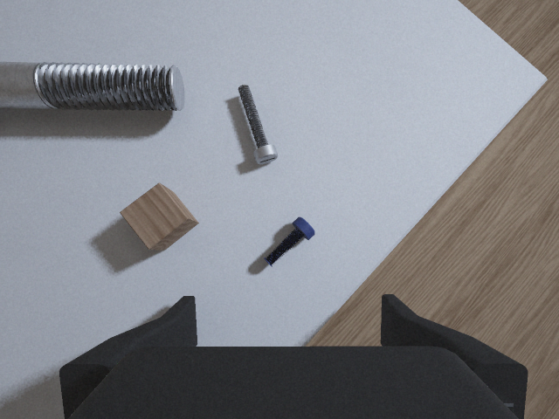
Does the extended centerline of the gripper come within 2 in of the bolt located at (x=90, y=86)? nope
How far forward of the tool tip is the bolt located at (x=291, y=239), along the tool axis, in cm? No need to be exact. 1 cm
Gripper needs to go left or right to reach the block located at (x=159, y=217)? left
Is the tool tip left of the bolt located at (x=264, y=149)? nope
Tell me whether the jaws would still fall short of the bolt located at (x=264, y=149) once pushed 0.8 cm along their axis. yep
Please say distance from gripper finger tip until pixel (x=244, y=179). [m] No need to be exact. 0.07 m
